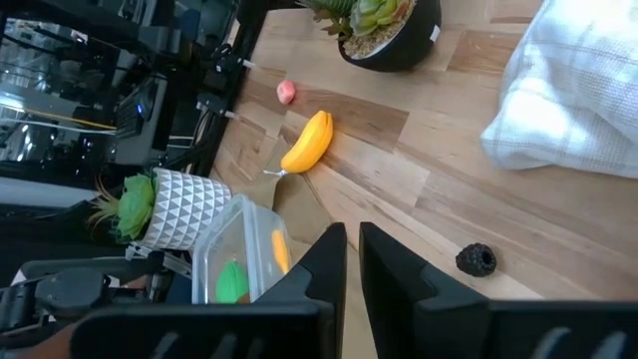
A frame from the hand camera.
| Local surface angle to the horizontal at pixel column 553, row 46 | 33 degrees |
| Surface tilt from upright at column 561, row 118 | 55 degrees |
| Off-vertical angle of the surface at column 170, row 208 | 4 degrees |
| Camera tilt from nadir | 52 degrees |
